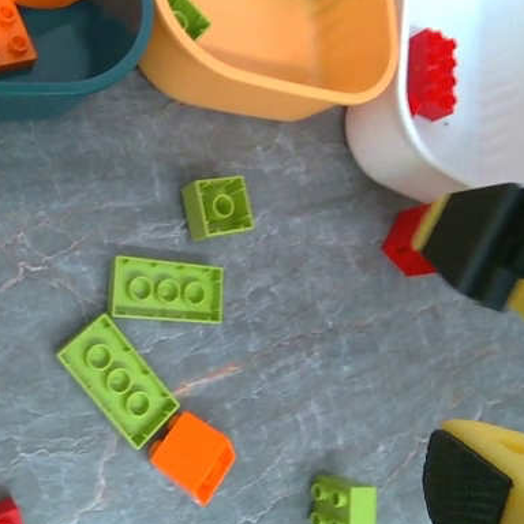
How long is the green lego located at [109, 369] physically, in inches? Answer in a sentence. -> Measured end to end, the green lego located at [109, 369] is approximately 2.5 in.
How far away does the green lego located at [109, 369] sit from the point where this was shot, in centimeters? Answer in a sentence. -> The distance from the camera to the green lego located at [109, 369] is 27.2 cm.
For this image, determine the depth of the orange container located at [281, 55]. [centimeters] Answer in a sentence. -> The orange container located at [281, 55] appears at a camera distance of 36.4 cm.
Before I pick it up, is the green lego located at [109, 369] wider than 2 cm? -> yes
